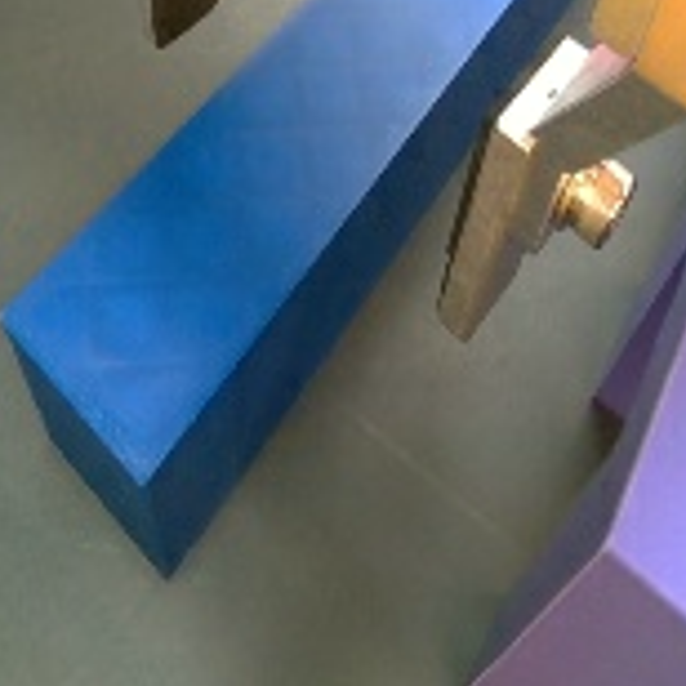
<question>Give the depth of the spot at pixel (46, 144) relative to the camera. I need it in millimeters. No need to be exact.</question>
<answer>Roughly 181mm from the viewpoint.</answer>
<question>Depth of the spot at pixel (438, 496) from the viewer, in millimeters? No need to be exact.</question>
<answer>Somewhere near 154mm.</answer>
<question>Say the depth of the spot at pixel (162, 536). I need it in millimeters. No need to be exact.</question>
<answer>Close to 125mm.</answer>
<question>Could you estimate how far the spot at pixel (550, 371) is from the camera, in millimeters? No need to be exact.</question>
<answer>That's 169mm.</answer>
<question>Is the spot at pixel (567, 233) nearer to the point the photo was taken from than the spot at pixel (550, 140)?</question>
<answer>No.</answer>
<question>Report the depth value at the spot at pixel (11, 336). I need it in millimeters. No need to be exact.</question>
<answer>I'd say 117mm.</answer>
